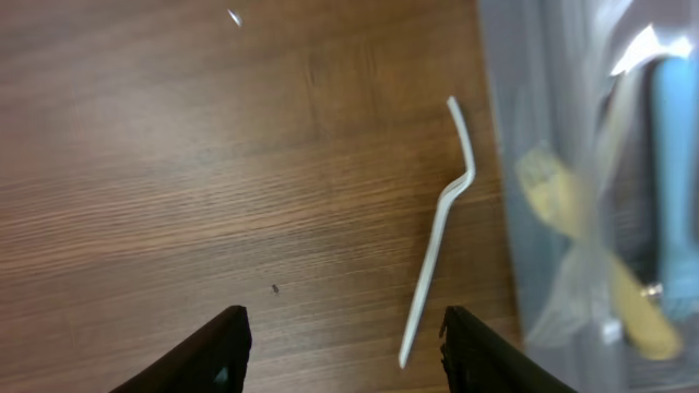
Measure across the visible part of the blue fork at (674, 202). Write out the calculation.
True span ~ 15.8 cm
Edge pixels: (673, 58), (676, 320)
Apparent span = sqrt((676 - 673)**2 + (320 - 58)**2) = 262 px
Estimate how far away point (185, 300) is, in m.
0.23
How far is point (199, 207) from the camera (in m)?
0.22
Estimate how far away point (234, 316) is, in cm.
8.5
